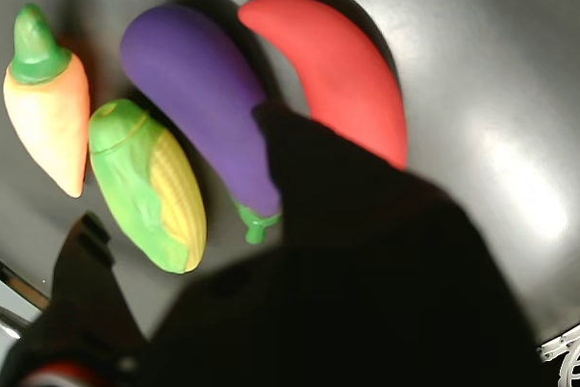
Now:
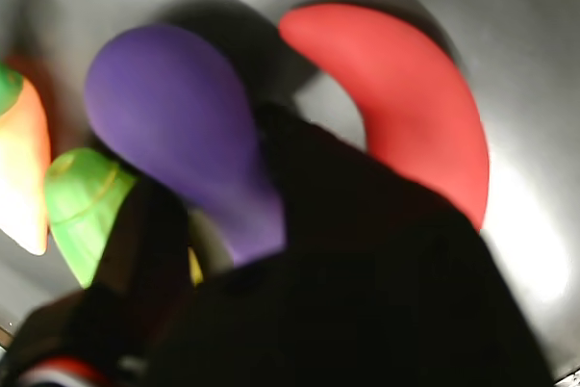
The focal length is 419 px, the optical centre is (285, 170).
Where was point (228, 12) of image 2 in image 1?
[212, 0]
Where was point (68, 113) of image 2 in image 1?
[105, 76]
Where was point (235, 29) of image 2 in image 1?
[217, 11]
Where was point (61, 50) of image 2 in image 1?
[99, 31]
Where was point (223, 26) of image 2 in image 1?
[210, 10]
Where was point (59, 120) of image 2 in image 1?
[98, 82]
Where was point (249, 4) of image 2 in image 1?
out of view
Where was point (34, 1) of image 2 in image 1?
out of view
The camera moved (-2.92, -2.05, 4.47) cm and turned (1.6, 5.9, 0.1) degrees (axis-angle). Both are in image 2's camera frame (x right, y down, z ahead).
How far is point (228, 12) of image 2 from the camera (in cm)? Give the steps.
Match in image 1: (212, 0)
Lens distortion: too large to triangulate
Estimated depth ≈ 10.6 cm
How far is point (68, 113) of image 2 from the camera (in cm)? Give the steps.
Match in image 1: (105, 76)
Lens distortion: too large to triangulate
Estimated depth ≈ 13.0 cm
